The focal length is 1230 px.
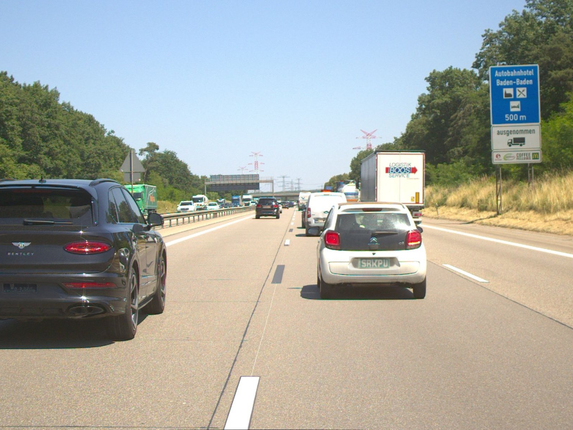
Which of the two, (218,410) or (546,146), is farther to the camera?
(546,146)

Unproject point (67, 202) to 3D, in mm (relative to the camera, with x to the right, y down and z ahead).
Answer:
(-1914, -103, 10684)

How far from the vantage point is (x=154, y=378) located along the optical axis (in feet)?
33.5

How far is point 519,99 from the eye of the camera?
7557 cm

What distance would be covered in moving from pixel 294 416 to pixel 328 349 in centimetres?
370

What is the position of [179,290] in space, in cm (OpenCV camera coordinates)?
(-170, 119, 1953)

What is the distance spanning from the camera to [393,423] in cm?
834

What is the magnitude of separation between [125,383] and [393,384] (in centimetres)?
217

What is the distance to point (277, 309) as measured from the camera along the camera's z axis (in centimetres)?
1647

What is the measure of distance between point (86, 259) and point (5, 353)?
200 cm

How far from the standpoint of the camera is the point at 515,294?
18788 millimetres

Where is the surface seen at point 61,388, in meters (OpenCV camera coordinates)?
(-1.77, 1.36, 9.60)

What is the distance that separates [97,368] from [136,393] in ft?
4.87

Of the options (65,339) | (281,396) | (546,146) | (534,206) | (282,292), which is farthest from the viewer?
(546,146)

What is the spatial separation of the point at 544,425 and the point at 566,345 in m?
4.44

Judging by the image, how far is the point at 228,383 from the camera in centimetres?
1000

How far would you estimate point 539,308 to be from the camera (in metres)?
16.5

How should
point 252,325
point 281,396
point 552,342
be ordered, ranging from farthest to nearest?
1. point 252,325
2. point 552,342
3. point 281,396

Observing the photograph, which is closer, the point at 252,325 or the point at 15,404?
the point at 15,404

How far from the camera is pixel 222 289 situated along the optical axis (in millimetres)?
19654

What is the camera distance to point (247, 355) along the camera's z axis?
11.7m

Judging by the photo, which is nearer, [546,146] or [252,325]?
[252,325]

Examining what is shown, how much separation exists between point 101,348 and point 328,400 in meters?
2.62
